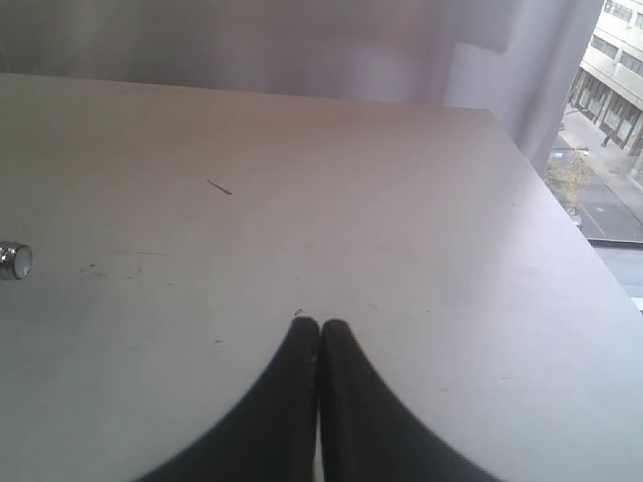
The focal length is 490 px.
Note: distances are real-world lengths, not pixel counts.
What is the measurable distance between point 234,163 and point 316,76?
283 millimetres

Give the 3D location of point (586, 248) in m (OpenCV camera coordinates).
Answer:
(0.256, 0.026, 0.481)

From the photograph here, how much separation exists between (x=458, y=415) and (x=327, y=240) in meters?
0.194

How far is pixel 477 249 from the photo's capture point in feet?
1.530

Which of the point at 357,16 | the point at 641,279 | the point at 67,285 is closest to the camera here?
the point at 67,285

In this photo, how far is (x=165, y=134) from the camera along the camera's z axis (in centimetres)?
59.7

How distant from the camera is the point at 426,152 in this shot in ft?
2.002

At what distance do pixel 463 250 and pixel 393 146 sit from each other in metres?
0.200

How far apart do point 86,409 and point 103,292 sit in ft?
0.339

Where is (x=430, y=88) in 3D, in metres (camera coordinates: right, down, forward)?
(0.174, -0.208, 0.782)

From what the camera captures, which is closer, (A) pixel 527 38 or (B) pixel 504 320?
(B) pixel 504 320

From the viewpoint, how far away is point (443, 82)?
0.777 meters

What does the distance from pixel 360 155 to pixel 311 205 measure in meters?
0.126

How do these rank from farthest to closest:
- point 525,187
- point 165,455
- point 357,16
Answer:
point 357,16, point 525,187, point 165,455

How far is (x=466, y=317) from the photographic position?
1.286 feet

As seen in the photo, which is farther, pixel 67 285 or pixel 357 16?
pixel 357 16

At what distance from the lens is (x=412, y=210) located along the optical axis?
1.671 ft

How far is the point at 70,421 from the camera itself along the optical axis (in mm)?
294

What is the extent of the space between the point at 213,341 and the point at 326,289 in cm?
10.1

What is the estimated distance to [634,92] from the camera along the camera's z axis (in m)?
1.988

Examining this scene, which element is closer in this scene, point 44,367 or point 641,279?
point 44,367

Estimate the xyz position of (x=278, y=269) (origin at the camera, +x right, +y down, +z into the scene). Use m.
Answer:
(-0.035, 0.041, 0.421)

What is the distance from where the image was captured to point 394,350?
1.175 feet
